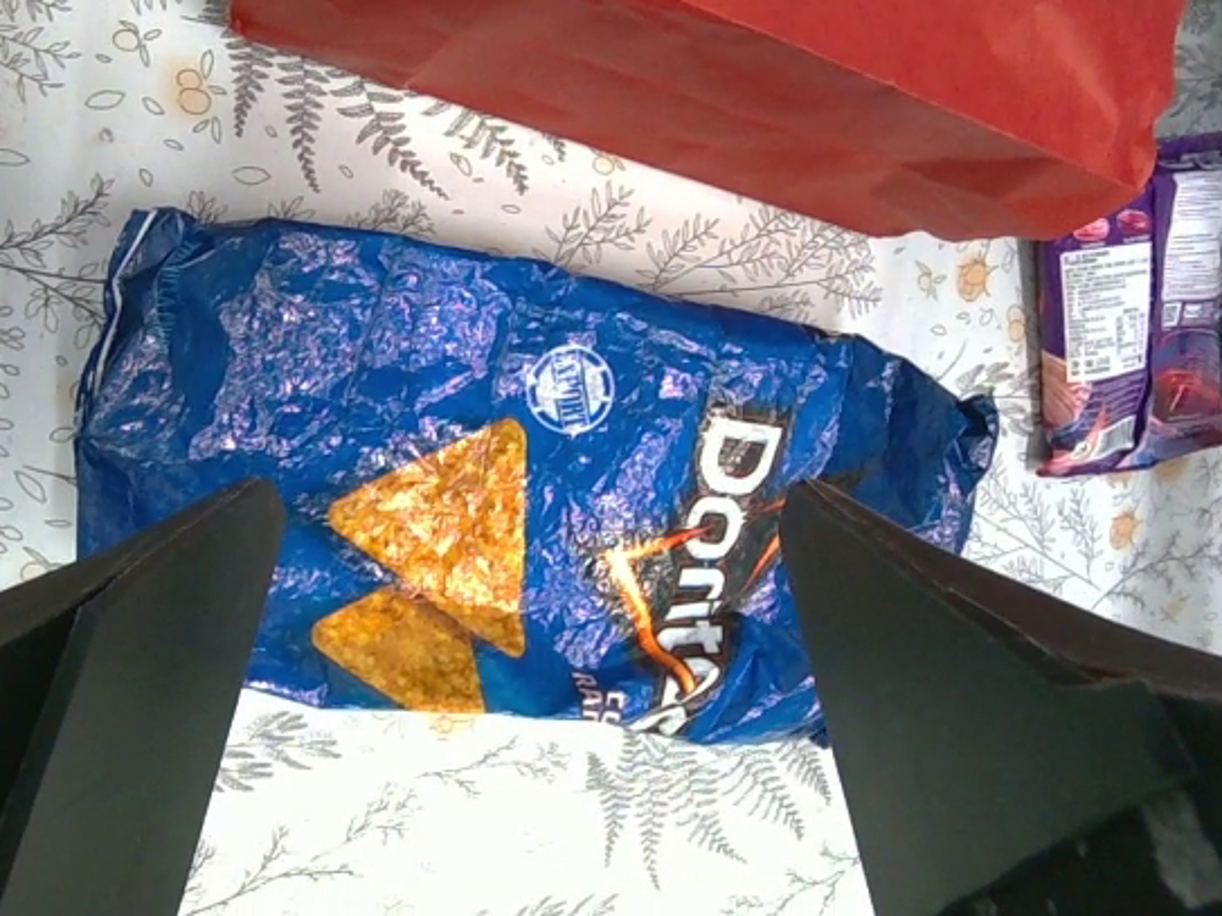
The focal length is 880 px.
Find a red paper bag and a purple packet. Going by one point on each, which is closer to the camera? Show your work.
Red paper bag: at (883, 32), depth ≈ 20.9 cm
Purple packet: at (1133, 280), depth ≈ 40.2 cm
Depths: 20.9 < 40.2
Closer to the camera: red paper bag
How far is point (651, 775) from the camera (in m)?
0.346
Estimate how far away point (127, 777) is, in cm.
9.6
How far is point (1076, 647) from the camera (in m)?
0.079
